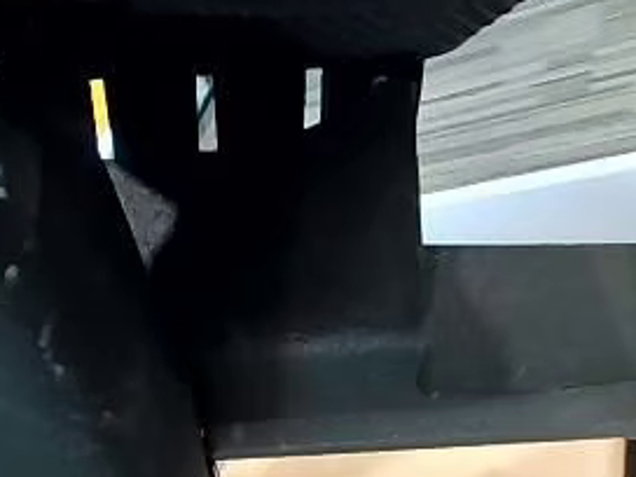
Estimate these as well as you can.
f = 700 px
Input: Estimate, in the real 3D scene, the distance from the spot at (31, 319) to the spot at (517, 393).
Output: 58 millimeters
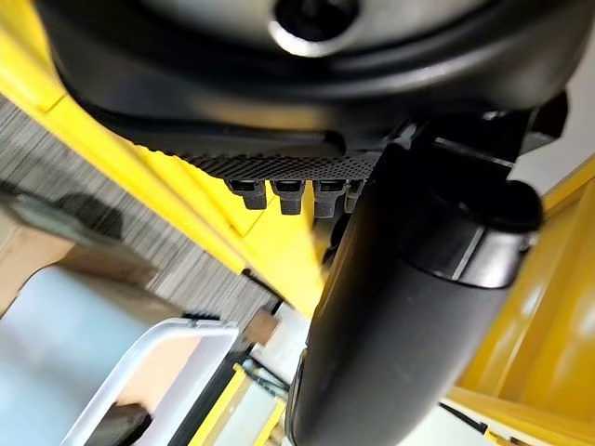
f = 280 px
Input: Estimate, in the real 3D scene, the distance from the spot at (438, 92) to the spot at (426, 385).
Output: 57 millimeters
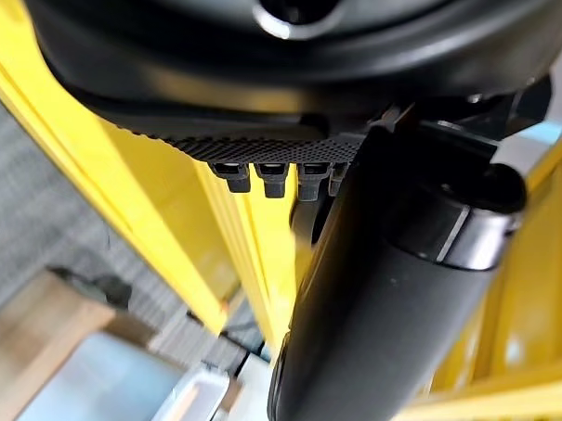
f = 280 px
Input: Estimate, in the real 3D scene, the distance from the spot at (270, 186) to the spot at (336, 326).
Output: 116 millimeters
